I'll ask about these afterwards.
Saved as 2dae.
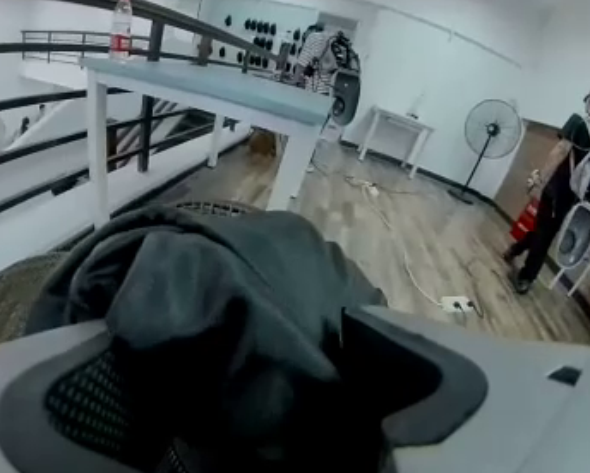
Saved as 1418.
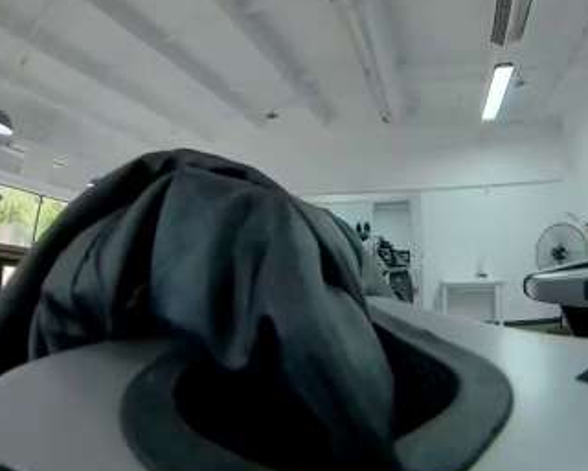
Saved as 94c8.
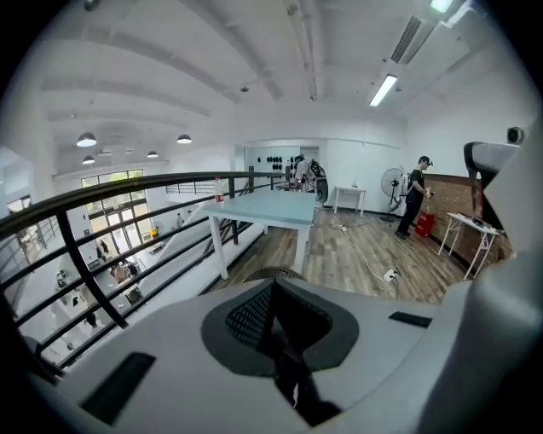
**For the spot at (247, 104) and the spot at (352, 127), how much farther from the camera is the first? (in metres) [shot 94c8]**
About 0.7 meters

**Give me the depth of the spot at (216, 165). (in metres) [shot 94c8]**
About 4.8 meters

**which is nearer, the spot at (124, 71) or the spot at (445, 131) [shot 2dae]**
The spot at (124, 71)

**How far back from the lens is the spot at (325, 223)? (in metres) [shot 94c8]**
About 2.7 meters

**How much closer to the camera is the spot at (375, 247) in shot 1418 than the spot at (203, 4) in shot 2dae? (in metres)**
1.2 meters

